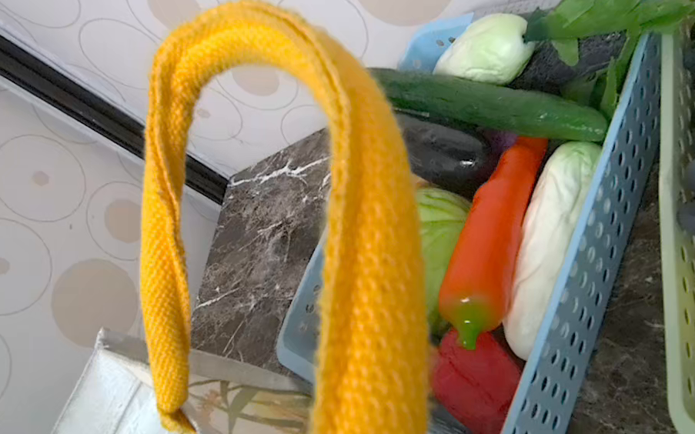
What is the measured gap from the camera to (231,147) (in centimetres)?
76.1

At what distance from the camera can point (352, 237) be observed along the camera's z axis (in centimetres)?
8.3

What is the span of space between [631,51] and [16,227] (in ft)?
2.15

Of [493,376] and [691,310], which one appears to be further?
[493,376]

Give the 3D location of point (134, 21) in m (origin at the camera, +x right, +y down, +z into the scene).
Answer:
(-0.238, -0.206, 0.599)

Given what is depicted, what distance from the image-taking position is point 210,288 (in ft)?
2.27

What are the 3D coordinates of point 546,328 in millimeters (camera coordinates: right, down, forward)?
(103, 54, 260)

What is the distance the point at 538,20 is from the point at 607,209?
0.12 meters

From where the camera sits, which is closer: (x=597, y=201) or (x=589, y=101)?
(x=597, y=201)

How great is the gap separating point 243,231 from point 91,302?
0.20 metres

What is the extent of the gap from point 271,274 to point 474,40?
1.147ft

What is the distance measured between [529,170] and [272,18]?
26.5cm

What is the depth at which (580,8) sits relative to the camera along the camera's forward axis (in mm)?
295

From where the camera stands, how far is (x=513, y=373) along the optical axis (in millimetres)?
300

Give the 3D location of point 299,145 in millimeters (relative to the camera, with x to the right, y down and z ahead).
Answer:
(-62, -87, 690)

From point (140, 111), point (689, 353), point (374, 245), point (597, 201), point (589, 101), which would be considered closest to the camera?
point (374, 245)

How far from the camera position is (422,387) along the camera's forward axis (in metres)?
0.08

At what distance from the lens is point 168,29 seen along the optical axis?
1.979 ft

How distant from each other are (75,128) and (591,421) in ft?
2.26

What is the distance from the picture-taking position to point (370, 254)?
0.08 meters

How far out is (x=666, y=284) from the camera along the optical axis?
23.0 cm

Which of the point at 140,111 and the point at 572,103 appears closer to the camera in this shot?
the point at 572,103

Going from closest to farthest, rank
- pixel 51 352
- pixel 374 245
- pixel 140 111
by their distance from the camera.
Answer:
1. pixel 374 245
2. pixel 51 352
3. pixel 140 111
